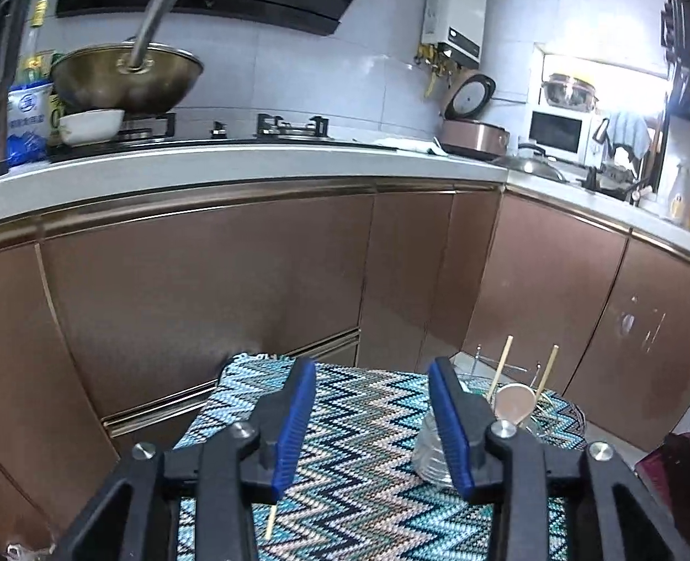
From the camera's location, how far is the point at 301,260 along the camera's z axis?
57.4 centimetres

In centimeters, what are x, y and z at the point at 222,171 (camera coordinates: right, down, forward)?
(-16.4, -14.3, 41.2)

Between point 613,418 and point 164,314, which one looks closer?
point 164,314

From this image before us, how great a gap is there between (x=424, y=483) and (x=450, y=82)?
161.6 cm

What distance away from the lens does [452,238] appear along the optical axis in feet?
2.884

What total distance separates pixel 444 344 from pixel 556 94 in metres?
1.235

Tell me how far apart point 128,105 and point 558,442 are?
0.891 metres

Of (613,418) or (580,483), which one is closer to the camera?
(580,483)

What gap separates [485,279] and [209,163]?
3.255 ft

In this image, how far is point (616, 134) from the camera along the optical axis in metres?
0.847

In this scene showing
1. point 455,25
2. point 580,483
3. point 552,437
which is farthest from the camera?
point 455,25

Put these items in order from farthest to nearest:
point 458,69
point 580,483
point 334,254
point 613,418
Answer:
point 458,69 > point 613,418 > point 334,254 > point 580,483

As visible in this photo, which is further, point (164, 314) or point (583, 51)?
point (583, 51)

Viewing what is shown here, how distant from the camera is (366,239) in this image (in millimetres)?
660

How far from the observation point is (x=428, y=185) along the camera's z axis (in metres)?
0.729

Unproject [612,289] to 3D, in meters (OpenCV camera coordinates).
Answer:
(0.787, 0.028, 0.771)

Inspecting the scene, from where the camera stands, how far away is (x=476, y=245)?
3.279ft

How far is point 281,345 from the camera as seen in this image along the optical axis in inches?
24.33

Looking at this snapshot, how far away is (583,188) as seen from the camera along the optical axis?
888 mm

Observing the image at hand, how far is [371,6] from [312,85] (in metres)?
0.443

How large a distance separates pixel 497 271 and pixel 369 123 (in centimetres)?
75.1

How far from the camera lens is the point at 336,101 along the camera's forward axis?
110.6cm

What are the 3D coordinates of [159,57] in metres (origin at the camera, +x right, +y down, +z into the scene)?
(-0.304, -0.348, 0.390)
